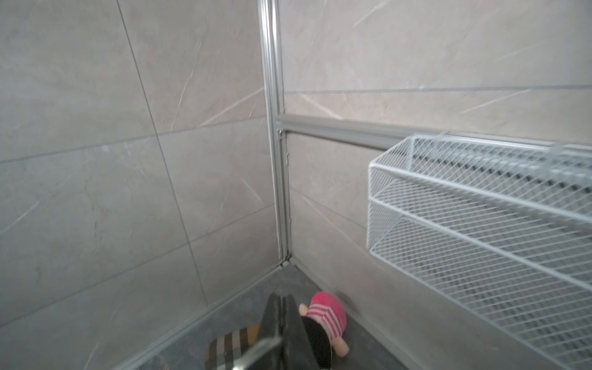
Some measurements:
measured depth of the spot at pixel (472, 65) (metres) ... 0.241
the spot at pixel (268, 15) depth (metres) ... 0.457
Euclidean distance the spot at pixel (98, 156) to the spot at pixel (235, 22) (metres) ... 0.360
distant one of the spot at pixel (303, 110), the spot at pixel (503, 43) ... spot at pixel (303, 110)
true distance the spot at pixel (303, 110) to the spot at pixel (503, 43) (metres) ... 0.328
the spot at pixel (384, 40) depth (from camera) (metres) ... 0.307
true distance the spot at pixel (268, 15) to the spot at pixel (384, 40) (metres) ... 0.280
